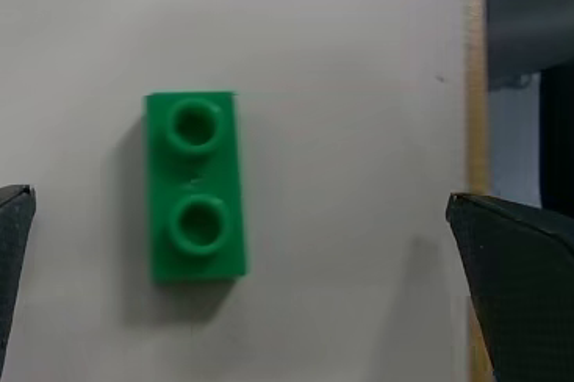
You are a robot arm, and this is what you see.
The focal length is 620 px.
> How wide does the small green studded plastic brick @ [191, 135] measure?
1.6 centimeters.
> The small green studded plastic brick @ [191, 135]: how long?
3.2 centimeters.
